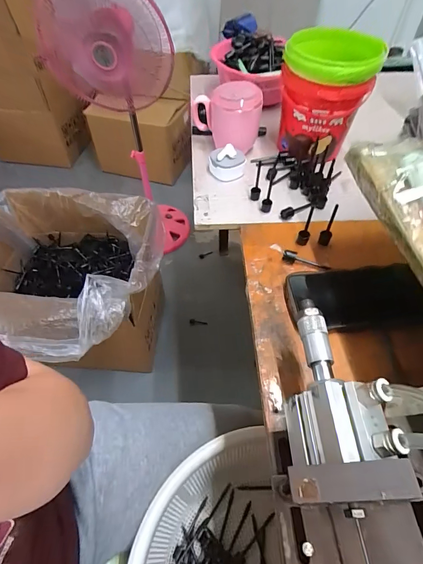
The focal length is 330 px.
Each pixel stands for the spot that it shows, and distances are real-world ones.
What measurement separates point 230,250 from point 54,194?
742 millimetres

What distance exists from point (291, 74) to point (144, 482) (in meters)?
0.590

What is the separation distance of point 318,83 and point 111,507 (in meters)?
0.599

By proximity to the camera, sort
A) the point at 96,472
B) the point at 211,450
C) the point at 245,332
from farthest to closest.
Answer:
the point at 245,332 > the point at 211,450 > the point at 96,472

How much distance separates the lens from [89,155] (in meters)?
1.652

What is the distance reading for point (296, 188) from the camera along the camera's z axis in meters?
0.504

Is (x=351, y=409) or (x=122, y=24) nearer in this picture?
(x=351, y=409)

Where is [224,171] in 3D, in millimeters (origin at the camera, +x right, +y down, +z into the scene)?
(21, -173, 511)

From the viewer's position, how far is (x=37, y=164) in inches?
67.57

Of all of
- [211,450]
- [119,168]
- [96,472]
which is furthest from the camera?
[119,168]

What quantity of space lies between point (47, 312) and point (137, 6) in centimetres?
75.2

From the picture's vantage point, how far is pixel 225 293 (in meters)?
1.216

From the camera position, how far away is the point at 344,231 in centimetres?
44.7

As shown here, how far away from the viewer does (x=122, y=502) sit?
39.7 cm

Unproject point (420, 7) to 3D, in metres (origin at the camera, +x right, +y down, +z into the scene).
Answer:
(0.833, -1.091, 1.299)

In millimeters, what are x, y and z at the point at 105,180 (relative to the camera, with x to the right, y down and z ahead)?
(-562, -536, 1723)

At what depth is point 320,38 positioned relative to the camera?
18.57 inches

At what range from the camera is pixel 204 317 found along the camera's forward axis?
1.177 meters

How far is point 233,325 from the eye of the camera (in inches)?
44.46

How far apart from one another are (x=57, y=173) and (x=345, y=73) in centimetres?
167.7

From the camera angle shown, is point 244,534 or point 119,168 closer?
point 244,534

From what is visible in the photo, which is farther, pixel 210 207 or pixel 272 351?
pixel 210 207

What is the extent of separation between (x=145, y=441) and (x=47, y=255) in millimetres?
778
